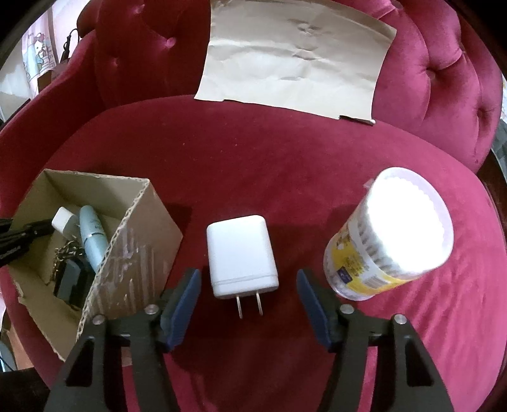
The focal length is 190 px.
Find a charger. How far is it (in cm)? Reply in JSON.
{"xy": [240, 252], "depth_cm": 12.1}
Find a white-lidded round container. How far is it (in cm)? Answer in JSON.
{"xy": [398, 235], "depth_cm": 6.8}
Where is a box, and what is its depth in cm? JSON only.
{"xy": [145, 238], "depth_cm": 10.2}
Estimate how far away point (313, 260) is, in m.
0.139
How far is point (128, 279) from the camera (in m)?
0.090
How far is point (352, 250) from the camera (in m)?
0.092
